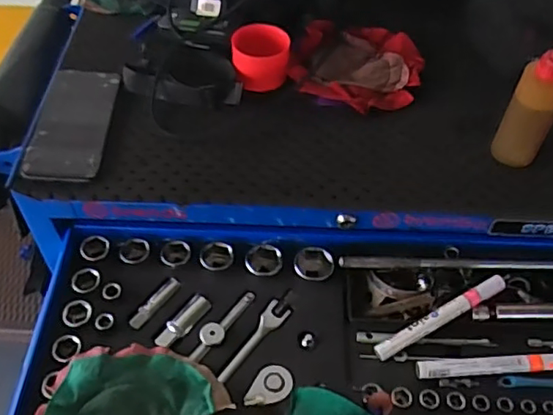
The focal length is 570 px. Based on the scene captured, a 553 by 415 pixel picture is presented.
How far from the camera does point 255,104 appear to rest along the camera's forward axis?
63.7 centimetres

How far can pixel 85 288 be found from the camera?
0.584m

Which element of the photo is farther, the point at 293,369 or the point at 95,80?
the point at 95,80

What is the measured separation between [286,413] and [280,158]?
0.272m

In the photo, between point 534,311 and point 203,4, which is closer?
point 534,311

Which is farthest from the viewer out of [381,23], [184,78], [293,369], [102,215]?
[381,23]

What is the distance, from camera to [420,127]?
0.635 meters

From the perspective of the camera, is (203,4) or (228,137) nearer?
(228,137)

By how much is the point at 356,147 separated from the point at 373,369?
0.230 m

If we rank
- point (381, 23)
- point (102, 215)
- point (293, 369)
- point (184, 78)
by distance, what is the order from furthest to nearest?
1. point (381, 23)
2. point (184, 78)
3. point (102, 215)
4. point (293, 369)

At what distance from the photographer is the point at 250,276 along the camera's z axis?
59.9 centimetres

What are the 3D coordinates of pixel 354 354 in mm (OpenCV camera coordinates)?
(75, 140, 550)

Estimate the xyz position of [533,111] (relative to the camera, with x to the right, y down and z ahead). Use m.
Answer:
(0.242, -0.090, 0.550)

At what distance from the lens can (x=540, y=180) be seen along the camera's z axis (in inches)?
23.68

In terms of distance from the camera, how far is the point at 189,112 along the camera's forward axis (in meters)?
0.630

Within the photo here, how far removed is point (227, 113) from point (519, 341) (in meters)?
0.378

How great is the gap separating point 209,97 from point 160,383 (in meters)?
0.309

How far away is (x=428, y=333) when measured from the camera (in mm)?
556

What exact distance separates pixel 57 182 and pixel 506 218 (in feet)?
1.484

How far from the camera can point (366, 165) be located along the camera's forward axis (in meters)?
0.605

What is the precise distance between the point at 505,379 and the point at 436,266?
0.125 metres

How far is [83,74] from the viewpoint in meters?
0.662

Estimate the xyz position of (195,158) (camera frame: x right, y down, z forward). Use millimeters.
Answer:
(-83, -50, 589)
